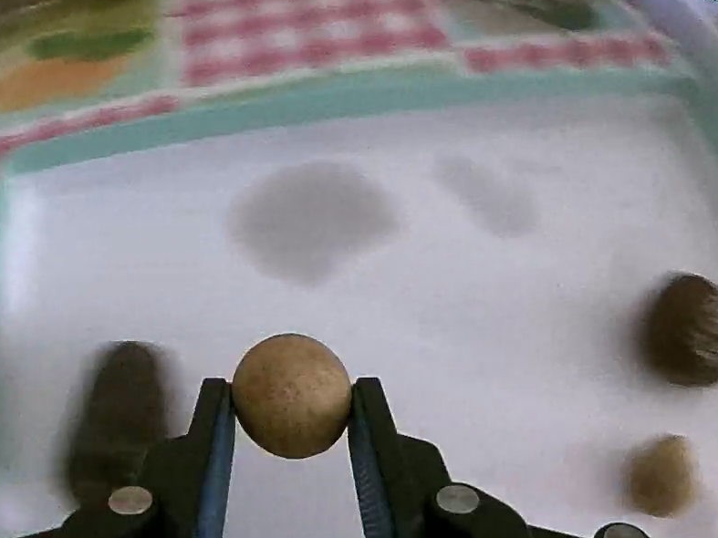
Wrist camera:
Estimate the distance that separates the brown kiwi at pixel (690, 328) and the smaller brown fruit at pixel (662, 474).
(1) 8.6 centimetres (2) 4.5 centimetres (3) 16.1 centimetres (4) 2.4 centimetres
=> 2
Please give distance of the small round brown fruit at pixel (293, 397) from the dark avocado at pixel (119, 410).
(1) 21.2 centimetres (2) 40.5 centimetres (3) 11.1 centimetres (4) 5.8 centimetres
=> 4
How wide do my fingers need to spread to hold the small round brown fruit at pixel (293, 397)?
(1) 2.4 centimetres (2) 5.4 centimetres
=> 1
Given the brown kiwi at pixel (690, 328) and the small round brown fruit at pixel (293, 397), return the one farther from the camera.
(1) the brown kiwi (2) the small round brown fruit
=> 1
